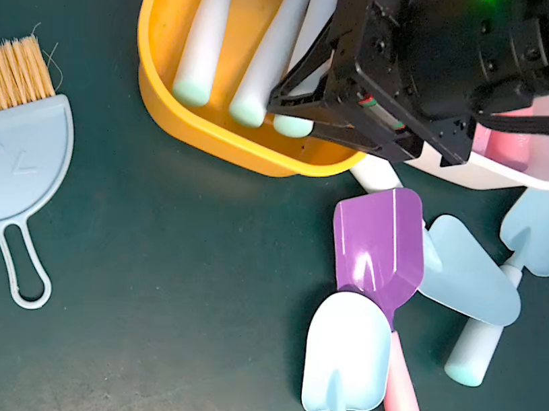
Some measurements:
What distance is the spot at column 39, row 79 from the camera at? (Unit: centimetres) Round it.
27 cm
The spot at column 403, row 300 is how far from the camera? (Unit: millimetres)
379 mm
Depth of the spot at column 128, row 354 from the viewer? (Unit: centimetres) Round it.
29 cm
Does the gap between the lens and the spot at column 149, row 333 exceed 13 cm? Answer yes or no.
Yes
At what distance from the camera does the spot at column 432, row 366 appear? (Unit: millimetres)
402 mm
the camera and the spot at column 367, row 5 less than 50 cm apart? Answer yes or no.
Yes
